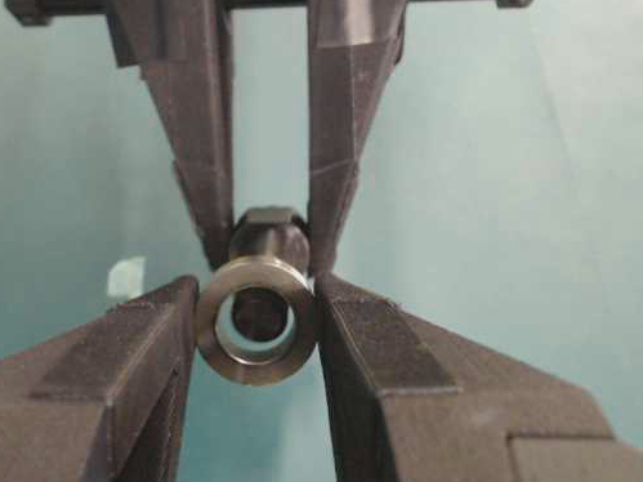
Can you tell if the point at (352,280) is closer to the camera than the point at (268,364)?
Answer:
nope
What's the distance to the point at (374,174) from the camera position (cm)?
Answer:
Approximately 32.4 cm.
depth from camera for the point at (105,68)
(Unit: cm)
Answer:
Its depth is about 33.0 cm.
The point at (610,481) — depth (cm)?
Answer:
About 7.2 cm.
Where along the depth axis is the point at (302,139), counting from the camera (cm)?
Answer:
The depth is 32.7 cm.
